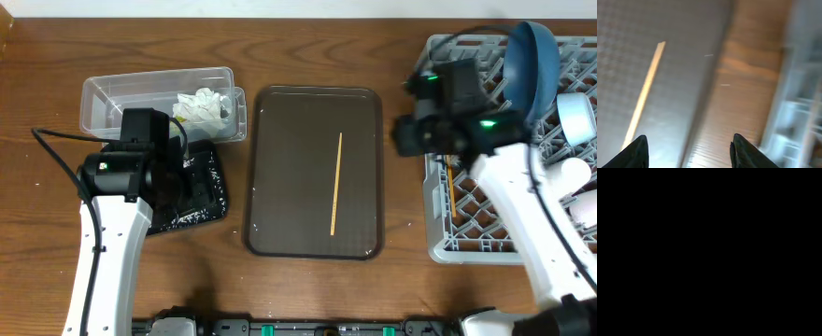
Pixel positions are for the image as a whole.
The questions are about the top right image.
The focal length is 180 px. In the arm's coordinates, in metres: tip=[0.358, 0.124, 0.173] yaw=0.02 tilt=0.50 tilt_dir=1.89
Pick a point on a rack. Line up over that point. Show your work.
Rack: at (807, 98)
Going straight down, the gripper lands at: (705, 114)
Offset right in the image ≈ 0.140 m
Offset up in the image ≈ 0.026 m
Image right, in the arm's axes = (cos(yaw), sin(yaw)) = (cos(0.02), sin(0.02)) = (1.000, 0.020)
Image up, in the arm's axes = (-sin(yaw), cos(yaw)) = (-0.020, 1.000)
Move = offset right × image right + offset up × image up = 0.140 × (1.000, 0.020) + 0.026 × (-0.020, 1.000) = (0.139, 0.029) m
New position = tip + move = (0.358, 0.124) + (0.139, 0.029) = (0.497, 0.153) m
Distance to move = √(0.139² + 0.029²) = 0.142 m
Lined up before moving (within 0.02 m)? 0.142 ≥ 0.02, so no
